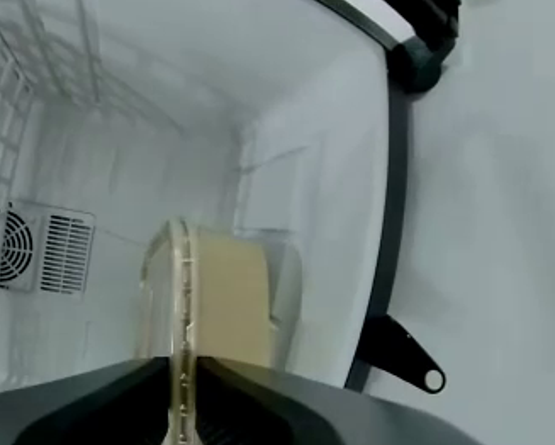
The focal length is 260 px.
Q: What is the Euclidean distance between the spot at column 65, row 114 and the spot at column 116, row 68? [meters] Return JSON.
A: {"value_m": 0.105}
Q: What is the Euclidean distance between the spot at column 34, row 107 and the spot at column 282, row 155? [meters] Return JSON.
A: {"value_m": 0.265}
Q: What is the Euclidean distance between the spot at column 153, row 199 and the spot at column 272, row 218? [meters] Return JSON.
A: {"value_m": 0.135}
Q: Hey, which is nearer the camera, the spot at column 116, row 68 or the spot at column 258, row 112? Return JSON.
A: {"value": "spot at column 116, row 68"}
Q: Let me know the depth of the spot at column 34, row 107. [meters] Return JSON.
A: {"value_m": 0.178}
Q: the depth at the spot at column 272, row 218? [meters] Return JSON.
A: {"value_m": 0.227}
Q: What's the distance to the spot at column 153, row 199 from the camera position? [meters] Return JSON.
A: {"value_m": 0.258}
